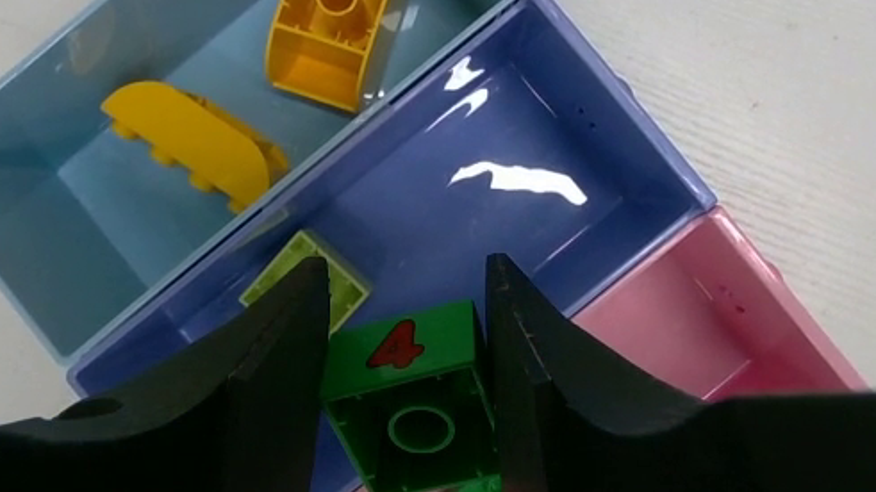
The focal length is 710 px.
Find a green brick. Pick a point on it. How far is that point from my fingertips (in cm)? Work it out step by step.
Where the fingertips would meet: at (408, 270), depth ≈ 14.9 cm
Green brick: at (407, 407), depth ≈ 13.2 cm
Forward = object depth - fingertip depth = 13.2 - 14.9 = -1.7 cm
Right of the fingertips ≈ 0.0 cm
Down from the fingertips ≈ 2.3 cm
Total distance = sqrt(forward^2 + right^2 + down^2) = sqrt((-1.7)^2 + 0.0^2 + 2.3^2) = 2.9 cm
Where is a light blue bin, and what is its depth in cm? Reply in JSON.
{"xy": [79, 227], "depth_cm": 24.7}
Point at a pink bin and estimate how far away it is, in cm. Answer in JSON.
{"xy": [705, 316], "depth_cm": 25.1}
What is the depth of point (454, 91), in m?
0.247
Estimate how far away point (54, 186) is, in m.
0.251
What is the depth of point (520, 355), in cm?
9.1
